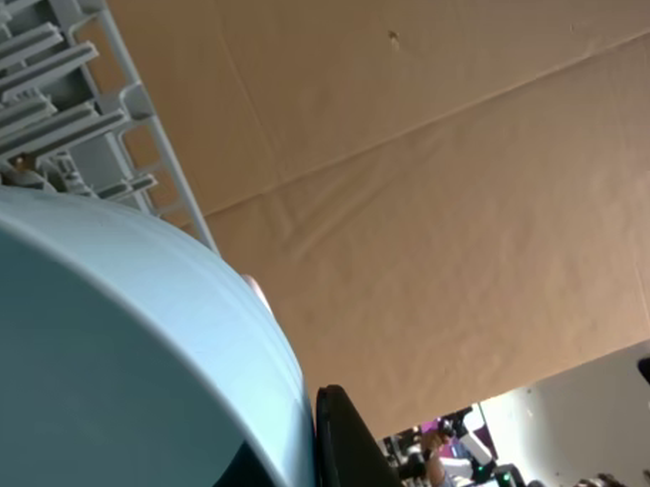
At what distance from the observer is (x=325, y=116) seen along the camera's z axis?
1.941ft

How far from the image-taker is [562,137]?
0.60 m

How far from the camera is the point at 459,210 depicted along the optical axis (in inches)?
24.34

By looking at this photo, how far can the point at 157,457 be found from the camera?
11.1 cm

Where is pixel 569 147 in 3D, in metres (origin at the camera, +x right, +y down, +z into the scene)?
(0.316, -0.125, 0.605)

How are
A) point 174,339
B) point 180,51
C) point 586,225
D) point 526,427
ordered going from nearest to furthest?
point 174,339
point 180,51
point 586,225
point 526,427

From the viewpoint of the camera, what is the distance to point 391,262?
63.0 centimetres

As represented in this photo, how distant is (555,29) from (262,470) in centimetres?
66.3

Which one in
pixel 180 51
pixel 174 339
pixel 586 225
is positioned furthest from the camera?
pixel 586 225

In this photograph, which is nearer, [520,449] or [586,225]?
[586,225]

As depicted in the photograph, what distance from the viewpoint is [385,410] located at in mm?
672

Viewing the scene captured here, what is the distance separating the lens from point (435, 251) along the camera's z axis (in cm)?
62.8

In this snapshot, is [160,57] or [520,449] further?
[520,449]

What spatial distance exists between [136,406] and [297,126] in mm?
519

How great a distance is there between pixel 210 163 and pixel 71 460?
518 mm

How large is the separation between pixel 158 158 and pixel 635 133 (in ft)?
1.92

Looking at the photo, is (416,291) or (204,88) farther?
(416,291)

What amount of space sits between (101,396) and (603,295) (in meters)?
0.69

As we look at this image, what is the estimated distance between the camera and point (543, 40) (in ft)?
1.90

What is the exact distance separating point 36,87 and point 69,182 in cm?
7.9

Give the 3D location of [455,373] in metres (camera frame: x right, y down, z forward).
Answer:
(0.185, 0.186, 0.663)

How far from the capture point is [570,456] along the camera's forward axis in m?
3.44

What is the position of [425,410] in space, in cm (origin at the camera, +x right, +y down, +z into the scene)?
(14.5, 24.3, 67.4)
